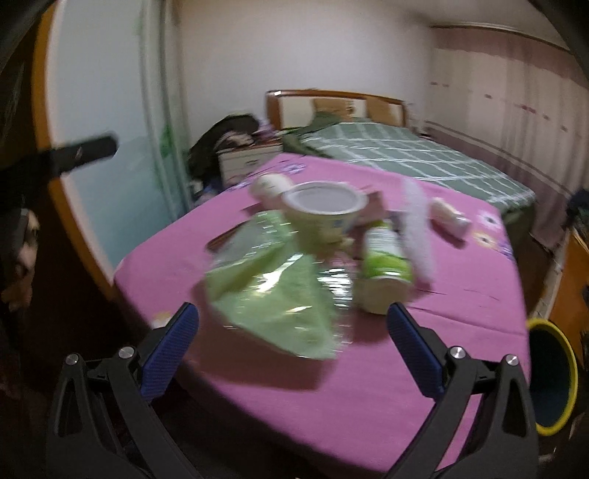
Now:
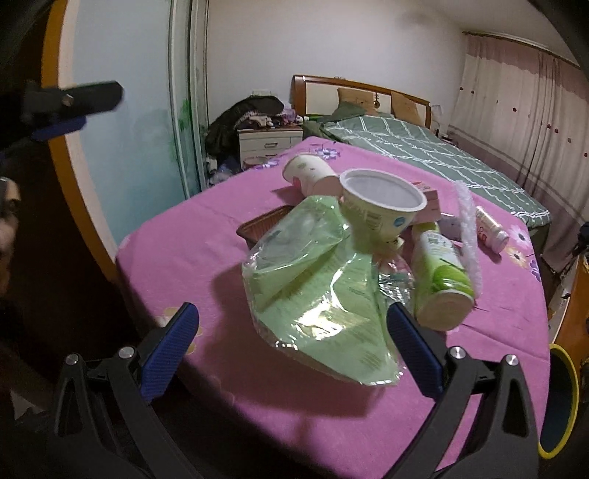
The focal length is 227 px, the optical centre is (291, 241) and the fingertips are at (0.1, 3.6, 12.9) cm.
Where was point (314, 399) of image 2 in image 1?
[270, 374]
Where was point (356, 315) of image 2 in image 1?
[297, 303]
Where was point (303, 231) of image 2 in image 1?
[251, 240]
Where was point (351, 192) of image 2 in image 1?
[291, 205]
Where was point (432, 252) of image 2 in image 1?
[371, 246]
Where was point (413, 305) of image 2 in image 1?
[356, 293]
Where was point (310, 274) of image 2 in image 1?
[257, 273]
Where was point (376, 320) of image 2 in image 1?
[316, 306]
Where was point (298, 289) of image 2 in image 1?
[246, 284]
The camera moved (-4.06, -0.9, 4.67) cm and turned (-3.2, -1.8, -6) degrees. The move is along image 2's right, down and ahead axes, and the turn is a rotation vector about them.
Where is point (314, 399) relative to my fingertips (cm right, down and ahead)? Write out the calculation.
Match in image 1: (270, 374)
Lens distortion: too large to triangulate
Depth ~ 13.4 cm
Right of the camera ~ 1.7 cm
Down from the camera ~ 11.4 cm
Offset = (right, down, depth) - fingertips = (1.7, 11.4, 13.4) - (0.1, 3.6, 12.9) = (1.6, 7.8, 0.5) cm
Between the fingers? no
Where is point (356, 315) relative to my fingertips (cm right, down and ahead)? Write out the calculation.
Match in image 1: (297, 303)
Lens distortion: too large to triangulate
Depth ~ 14.5 cm
Right of the camera ~ 4.4 cm
Down from the camera ~ 5.1 cm
Offset = (right, down, depth) - fingertips = (4.4, 5.1, 14.5) - (0.1, 3.6, 12.9) = (4.3, 1.5, 1.6) cm
Between the fingers? maybe
